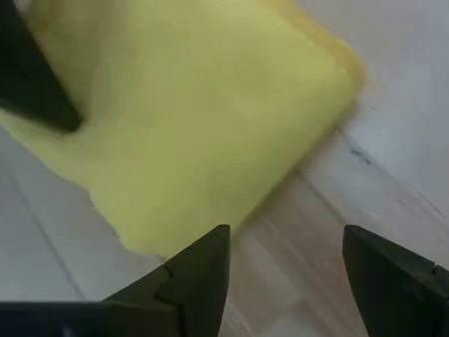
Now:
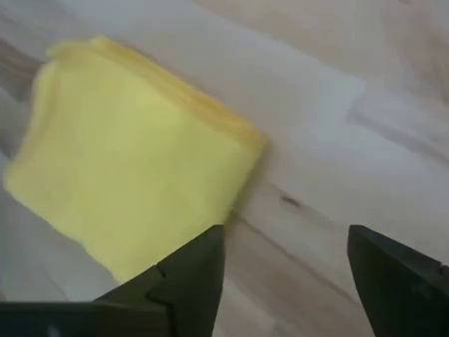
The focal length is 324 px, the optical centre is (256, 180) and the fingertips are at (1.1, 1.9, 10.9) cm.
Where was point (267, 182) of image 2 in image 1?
[342, 133]
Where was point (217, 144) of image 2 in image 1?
[309, 60]
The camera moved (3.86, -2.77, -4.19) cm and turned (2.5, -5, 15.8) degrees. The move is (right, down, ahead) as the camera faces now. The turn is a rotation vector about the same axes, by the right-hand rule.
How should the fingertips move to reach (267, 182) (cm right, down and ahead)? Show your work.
In image 1: (342, 133)
Lens distortion: small
With the camera's turn undone = (342, 133) rotated by (-2.5, 5, -15.8) degrees = (357, 120)
Shift in x = 357 − 267 = 90 px
Pixels from centre = 357 − 256 = 101 px
Depth = (focal length × move right − pixels from centre × move ahead) ÷ shift = (324 × 3.86 − 101 × (-4.19)) ÷ 90 = (1250.64 − (-423.19)) ÷ 90 = 1673.83 ÷ 90 = 18.6 cm
Right of the camera = (x − centre x) × depth ÷ focal length = (267 − 256) × 18.6 ÷ 324 = 0.6 cm
Down from the camera = (y − centre y) × depth ÷ focal length = (182 − 180) × 18.6 ÷ 324 = 0.1 cm
From the fingertips = (right, down, depth) − fingertips = (0.6, 0.1, 18.6) − (1.1, 1.9, 10.9) = (-0.5, -1.8, 7.7) cm
Between the fingers? no
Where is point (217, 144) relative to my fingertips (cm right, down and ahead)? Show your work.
In image 1: (309, 60)
Lens distortion: small
With the camera's turn undone = (309, 60) rotated by (-2.5, 5, -15.8) degrees = (304, 61)
Shift in x = 304 − 217 = 87 px
Pixels from centre = 304 − 256 = 48 px
Depth = (focal length × move right − pixels from centre × move ahead) ÷ shift = (324 × 3.86 − 48 × (-4.19)) ÷ 87 = (1250.64 − (-201.12)) ÷ 87 = 1451.76 ÷ 87 = 16.7 cm
Right of the camera = (x − centre x) × depth ÷ focal length = (217 − 256) × 16.7 ÷ 324 = -2.0 cm
Down from the camera = (y − centre y) × depth ÷ focal length = (144 − 180) × 16.7 ÷ 324 = -1.9 cm
From the fingertips = (right, down, depth) − fingertips = (-2.0, -1.9, 16.7) − (1.1, 1.9, 10.9) = (-3.1, -3.8, 5.8) cm
Between the fingers? no
